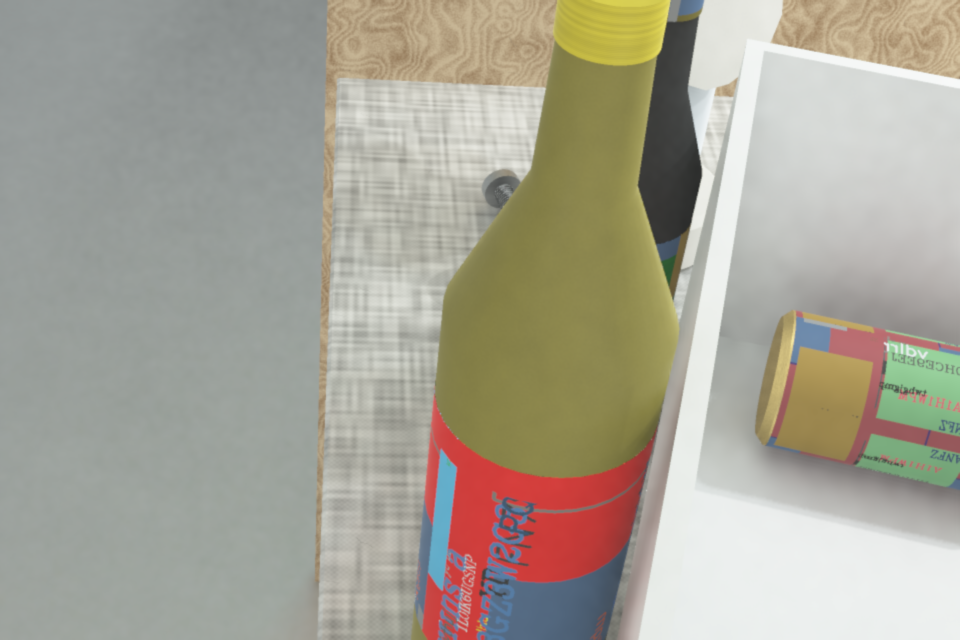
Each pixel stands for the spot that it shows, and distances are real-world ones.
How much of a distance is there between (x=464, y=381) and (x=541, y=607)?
9.7cm

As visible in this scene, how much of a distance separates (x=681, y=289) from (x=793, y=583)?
20.9 centimetres

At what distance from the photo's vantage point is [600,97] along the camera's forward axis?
0.37 meters

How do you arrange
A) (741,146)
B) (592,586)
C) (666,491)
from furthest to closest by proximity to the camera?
(741,146) > (592,586) > (666,491)

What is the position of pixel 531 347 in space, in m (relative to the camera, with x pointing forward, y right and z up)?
(0.406, 0.015, -0.008)

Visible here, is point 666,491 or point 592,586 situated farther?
point 592,586

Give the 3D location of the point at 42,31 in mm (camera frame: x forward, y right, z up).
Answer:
(2414, -770, 508)

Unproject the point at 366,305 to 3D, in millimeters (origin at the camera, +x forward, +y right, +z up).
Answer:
(724, -60, 8)

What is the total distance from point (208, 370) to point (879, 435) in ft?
4.20

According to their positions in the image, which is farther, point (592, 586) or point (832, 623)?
point (832, 623)

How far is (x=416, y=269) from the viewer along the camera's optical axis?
2.467 ft

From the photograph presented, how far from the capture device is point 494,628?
0.48 m

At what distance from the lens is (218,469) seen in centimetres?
165.2

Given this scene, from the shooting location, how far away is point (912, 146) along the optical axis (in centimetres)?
63.4

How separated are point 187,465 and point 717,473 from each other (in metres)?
1.11

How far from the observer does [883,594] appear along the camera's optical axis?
23.62 inches

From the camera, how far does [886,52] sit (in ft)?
3.75

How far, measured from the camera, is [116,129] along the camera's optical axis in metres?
2.20

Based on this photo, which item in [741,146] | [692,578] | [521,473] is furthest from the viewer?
[692,578]

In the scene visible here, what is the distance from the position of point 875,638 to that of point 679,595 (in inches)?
3.30

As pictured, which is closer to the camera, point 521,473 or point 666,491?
point 666,491

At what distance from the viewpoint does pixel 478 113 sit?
884 millimetres

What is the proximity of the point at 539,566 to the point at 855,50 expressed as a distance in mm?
802
